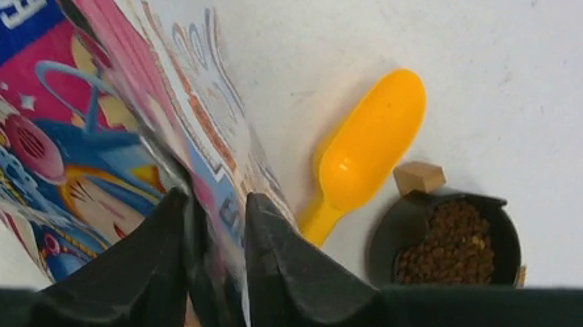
| the black bowl at (385, 244) lateral position vs fingertips (cm; use signs: + is right) | +13.2 |
| claw tip to the pet food at (453, 242) distance (cm) | 36.6 |
| TCP to the black bowl at (385, 244) along tool axis (cm) | 12.6 |
